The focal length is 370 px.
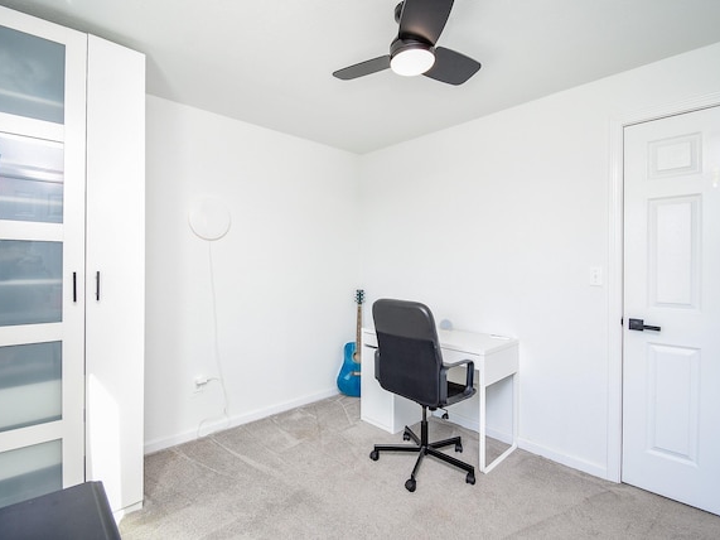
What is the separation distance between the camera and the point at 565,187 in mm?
2421

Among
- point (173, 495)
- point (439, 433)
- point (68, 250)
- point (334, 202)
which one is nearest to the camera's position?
point (68, 250)

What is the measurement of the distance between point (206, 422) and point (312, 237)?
1.72 meters

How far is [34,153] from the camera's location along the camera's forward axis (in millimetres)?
1595

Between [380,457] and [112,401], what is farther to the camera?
[380,457]

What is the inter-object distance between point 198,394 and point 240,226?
1.28 meters

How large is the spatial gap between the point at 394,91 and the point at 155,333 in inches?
88.0

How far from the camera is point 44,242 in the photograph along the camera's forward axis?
162 cm

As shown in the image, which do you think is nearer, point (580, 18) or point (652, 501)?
point (580, 18)

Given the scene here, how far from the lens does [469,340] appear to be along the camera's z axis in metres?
2.58

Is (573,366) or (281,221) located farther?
(281,221)

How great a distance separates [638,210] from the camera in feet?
7.11

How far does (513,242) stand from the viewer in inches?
105

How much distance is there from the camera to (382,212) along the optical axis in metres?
3.59

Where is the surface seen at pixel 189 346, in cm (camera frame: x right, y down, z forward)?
(-122, 55, 264)

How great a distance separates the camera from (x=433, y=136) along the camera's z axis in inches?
124

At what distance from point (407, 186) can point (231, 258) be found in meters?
1.63

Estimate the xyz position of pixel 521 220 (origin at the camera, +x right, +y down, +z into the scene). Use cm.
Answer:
(111, -35, 263)

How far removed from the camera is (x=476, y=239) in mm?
2876

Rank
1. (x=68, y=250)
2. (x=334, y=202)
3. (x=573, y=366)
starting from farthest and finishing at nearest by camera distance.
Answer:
(x=334, y=202) > (x=573, y=366) > (x=68, y=250)

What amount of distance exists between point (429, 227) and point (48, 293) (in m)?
2.55

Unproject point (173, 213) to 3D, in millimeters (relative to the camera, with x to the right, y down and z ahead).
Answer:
(-1302, -391, 2567)

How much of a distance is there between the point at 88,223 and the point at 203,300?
3.61 feet
